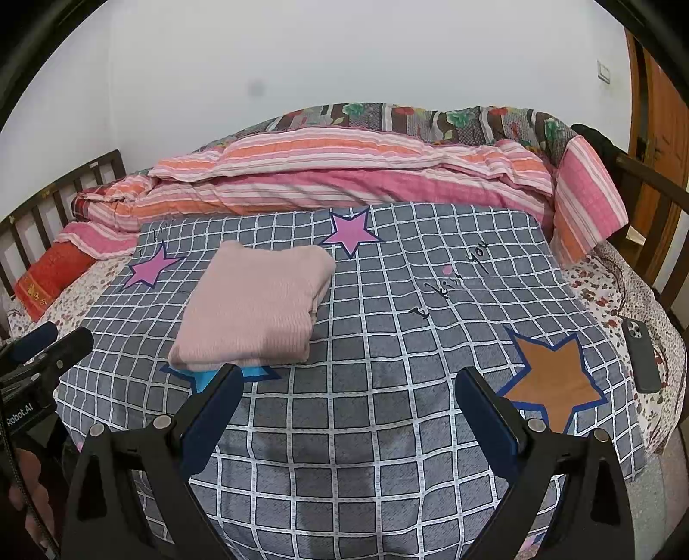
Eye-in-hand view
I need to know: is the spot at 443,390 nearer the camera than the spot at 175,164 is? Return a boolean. True
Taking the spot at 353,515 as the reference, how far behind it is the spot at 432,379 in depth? Around 0.078 m deeper.
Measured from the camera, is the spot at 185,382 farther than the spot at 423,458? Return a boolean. True
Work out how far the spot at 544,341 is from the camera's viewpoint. The depth is 0.280 m.
